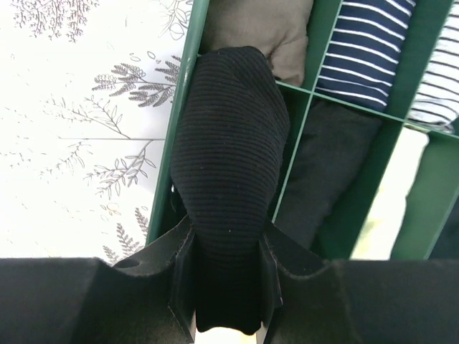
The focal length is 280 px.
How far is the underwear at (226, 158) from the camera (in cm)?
11.2
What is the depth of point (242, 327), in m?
0.103
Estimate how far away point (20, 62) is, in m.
0.164
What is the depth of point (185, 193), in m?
0.107
